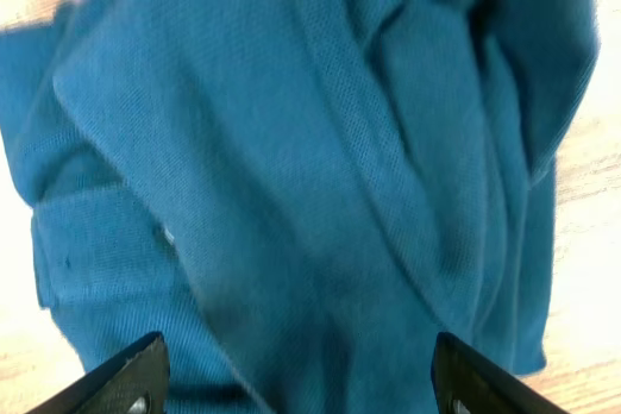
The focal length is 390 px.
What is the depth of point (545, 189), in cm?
17.8
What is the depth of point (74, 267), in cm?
12.5
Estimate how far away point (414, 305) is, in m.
0.15
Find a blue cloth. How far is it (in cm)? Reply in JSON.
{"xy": [281, 155], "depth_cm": 13.0}
